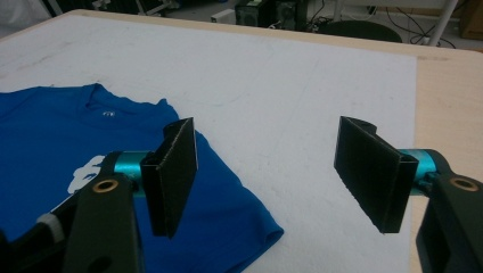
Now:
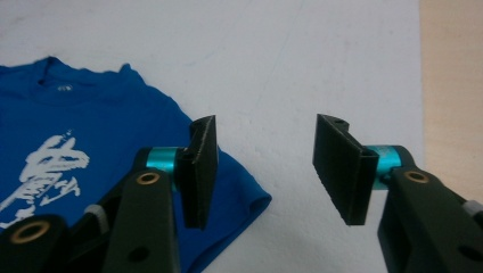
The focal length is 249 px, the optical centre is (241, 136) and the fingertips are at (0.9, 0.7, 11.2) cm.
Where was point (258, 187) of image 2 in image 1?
[273, 222]
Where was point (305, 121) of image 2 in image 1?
[315, 168]
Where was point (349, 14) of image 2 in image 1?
[357, 77]
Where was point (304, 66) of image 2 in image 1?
[316, 120]
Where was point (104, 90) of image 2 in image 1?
[142, 119]
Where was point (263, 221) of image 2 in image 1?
[275, 251]
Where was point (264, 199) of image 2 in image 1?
[278, 232]
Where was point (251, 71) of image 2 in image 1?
[270, 118]
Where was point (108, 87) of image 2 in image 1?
[146, 117]
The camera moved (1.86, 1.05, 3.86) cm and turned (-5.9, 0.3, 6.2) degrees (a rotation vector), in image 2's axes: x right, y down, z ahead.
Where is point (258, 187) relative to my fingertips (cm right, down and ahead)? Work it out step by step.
Match in image 1: (273, 222)
Lens distortion: small
Without the rotation = (273, 222) rotated by (5.9, -0.3, -6.2) degrees = (278, 190)
Shift in x = 278 - 258 = 20 px
Pixels from centre = 278 - 241 = 37 px
Depth = (focal length * move right - pixels from centre * move ahead) / shift = (249 * 1.86 - 37 * 3.86) / 20 = (463.14 - 142.82) / 20 = 320.32 / 20 = 16.0 cm
Right of the camera = (x - centre x) * depth / focal length = (258 - 241) * 16.0 / 249 = 1.1 cm
Down from the camera = (y - centre y) * depth / focal length = (187 - 136) * 16.0 / 249 = 3.3 cm
Offset = (right, down, depth) - fingertips = (1.1, 3.3, 16.0) - (0.9, 0.7, 11.2) = (0.2, 2.6, 4.8) cm
Between the fingers? no
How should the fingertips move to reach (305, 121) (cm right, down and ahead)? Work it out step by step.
Match in image 1: (315, 168)
Lens distortion: small, but the point shifts too little to triangulate reliably
Depth: about 19.1 cm
Right of the camera = (x - centre x) * depth / focal length = (305 - 241) * 19.1 / 249 = 4.9 cm
Down from the camera = (y - centre y) * depth / focal length = (121 - 136) * 19.1 / 249 = -1.2 cm
Offset = (right, down, depth) - fingertips = (4.9, -1.2, 19.1) - (0.9, 0.7, 11.2) = (4.0, -1.9, 7.9) cm
Between the fingers? no
